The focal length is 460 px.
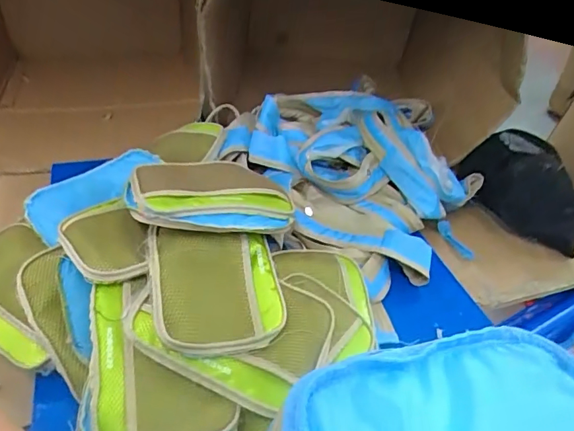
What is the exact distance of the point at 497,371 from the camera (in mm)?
256

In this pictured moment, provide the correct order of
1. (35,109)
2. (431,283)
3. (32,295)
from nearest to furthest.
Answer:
1. (32,295)
2. (431,283)
3. (35,109)

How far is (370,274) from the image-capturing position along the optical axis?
2.064 ft

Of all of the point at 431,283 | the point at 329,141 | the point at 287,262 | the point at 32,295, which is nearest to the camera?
the point at 32,295

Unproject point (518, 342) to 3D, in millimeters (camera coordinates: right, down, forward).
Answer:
(137, 75, 281)

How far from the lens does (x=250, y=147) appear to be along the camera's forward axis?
28.96 inches

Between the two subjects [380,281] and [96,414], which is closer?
[96,414]

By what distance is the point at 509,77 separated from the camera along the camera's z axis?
34.06 inches

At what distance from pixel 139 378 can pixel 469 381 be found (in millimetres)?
315

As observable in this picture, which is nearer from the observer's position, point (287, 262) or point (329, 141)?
point (287, 262)

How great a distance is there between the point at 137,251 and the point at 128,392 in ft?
0.473

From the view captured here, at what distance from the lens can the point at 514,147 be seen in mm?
930

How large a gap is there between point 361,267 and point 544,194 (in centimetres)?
42.4

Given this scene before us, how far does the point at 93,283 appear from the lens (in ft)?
1.529

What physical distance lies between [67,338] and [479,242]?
66.0cm

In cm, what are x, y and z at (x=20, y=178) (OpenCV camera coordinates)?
(-46.0, -6.4, 77.5)

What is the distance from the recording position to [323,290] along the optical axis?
1.767ft

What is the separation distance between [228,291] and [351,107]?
51.8 cm

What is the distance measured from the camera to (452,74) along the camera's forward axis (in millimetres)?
1124

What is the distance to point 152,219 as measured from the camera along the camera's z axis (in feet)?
1.572

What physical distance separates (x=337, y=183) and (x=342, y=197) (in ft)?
0.083

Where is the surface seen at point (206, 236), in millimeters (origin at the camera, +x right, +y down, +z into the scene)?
(-90, 24, 512)

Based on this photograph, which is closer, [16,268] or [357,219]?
[16,268]
